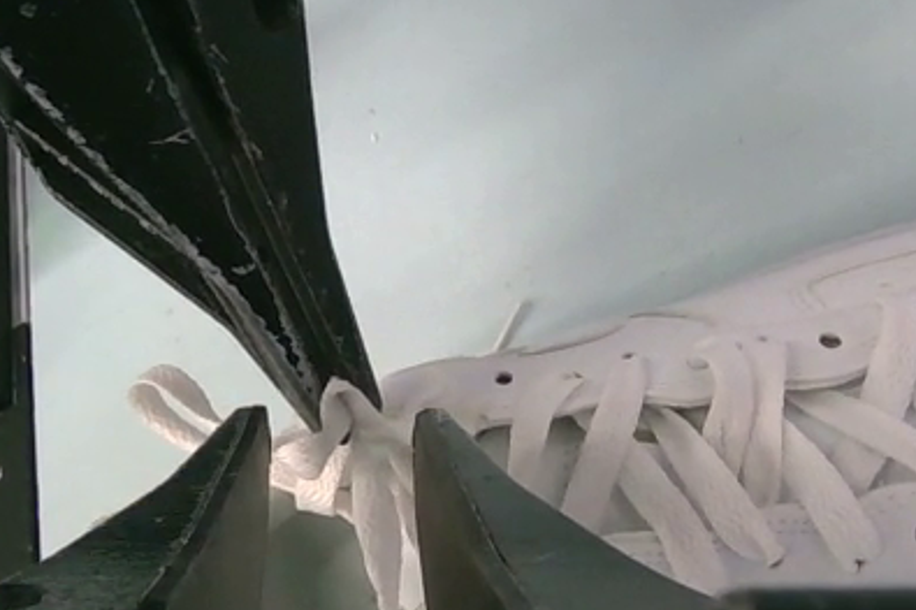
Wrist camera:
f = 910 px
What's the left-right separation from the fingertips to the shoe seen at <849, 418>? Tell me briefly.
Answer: Should be 95 millimeters to the right.
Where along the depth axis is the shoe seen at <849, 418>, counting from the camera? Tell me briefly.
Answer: Estimated at 168 millimeters.
